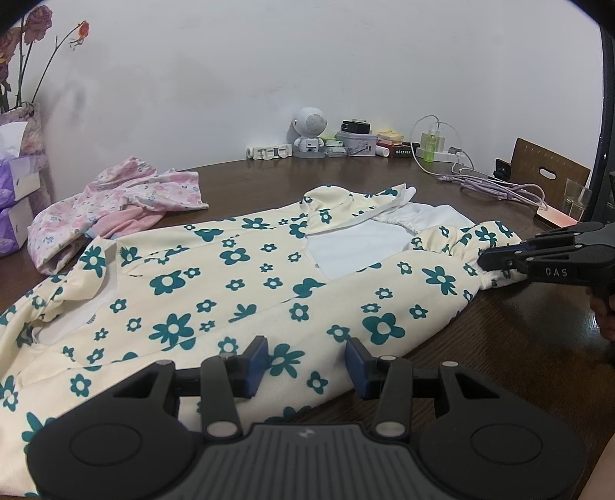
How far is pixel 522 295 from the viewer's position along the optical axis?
0.764ft

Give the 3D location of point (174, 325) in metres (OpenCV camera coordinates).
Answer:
(-0.093, 0.034, 0.184)

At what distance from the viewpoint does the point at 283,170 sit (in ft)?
1.82

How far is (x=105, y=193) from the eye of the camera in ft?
1.05

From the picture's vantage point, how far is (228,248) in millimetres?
268

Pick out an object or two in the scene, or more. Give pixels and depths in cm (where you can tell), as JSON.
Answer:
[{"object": "robot-shaped speaker", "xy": [309, 133], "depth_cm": 65.0}, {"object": "pink floral garment", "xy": [127, 200], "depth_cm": 29.7}, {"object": "glass", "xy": [574, 196]}, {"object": "brown table", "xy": [518, 346], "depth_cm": 17.8}]

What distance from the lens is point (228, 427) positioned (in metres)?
0.06

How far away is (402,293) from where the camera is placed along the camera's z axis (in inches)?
8.38

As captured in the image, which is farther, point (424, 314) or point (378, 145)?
point (378, 145)

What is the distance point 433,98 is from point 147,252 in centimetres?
110.0

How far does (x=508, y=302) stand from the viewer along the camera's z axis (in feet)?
0.73

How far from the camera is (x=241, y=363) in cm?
10.5

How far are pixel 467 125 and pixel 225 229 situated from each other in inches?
50.85

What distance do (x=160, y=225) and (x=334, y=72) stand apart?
650mm

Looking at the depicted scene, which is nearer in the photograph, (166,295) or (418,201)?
(166,295)

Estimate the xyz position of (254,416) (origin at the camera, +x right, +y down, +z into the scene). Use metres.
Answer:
(-0.026, 0.068, 0.128)

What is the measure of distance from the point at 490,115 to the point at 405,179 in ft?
3.65

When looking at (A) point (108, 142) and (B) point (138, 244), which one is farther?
(A) point (108, 142)
